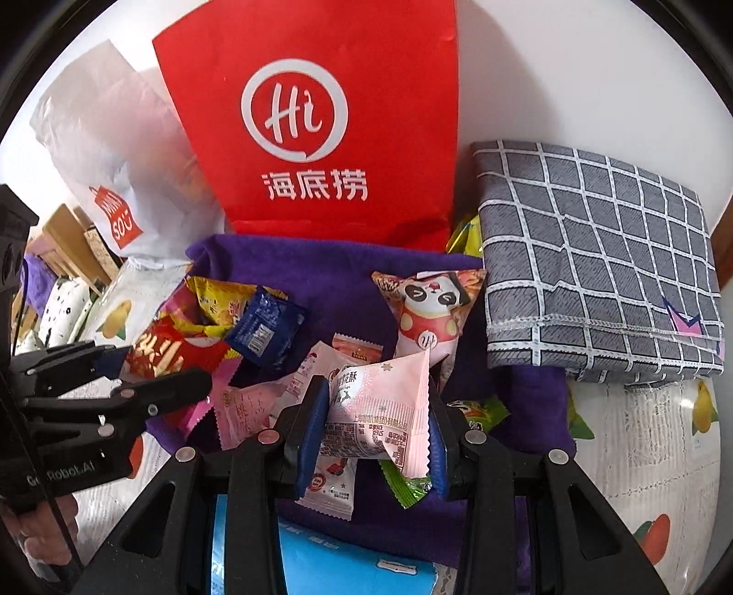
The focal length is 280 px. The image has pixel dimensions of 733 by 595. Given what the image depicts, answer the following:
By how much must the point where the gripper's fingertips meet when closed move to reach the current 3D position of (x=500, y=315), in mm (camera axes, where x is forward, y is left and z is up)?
(40, -81, 34)

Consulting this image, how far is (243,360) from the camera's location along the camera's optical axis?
20.5cm

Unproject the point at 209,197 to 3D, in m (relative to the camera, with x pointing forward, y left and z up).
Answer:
(0.259, 0.183, 0.127)

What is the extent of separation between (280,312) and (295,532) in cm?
15.4

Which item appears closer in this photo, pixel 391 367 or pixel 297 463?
pixel 297 463

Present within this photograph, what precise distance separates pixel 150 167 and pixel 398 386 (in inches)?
11.92

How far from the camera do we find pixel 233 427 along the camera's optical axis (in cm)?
16.7

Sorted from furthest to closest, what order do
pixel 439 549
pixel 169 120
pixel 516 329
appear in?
1. pixel 169 120
2. pixel 516 329
3. pixel 439 549

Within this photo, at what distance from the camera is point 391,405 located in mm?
97

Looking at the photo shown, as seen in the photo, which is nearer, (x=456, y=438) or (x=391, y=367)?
(x=456, y=438)

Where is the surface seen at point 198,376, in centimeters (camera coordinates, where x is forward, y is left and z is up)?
(11.9, 8.6, -3.2)

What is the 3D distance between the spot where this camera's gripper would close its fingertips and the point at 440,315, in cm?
5.8

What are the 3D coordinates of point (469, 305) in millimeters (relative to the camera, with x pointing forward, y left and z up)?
(173, -61, 4)

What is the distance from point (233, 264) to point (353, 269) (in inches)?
5.36

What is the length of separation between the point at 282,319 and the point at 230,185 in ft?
0.456

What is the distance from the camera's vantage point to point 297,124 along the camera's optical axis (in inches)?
6.35

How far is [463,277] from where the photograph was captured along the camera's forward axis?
179mm

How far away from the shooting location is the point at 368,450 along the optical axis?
0.309 ft

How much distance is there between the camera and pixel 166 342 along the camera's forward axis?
123 millimetres

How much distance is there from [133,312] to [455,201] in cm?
40.8

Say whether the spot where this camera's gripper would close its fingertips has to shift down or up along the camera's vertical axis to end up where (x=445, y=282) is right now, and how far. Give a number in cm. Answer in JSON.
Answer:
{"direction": "up", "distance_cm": 5.5}

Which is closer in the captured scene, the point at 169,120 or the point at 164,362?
the point at 164,362

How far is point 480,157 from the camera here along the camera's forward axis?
0.233 m

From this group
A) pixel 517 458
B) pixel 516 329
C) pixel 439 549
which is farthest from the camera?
pixel 516 329

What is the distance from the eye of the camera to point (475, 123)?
22.8cm

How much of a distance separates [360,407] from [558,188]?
260 millimetres

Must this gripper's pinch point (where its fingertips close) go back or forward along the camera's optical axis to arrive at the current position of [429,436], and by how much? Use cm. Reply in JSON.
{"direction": "back", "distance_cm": 4.3}
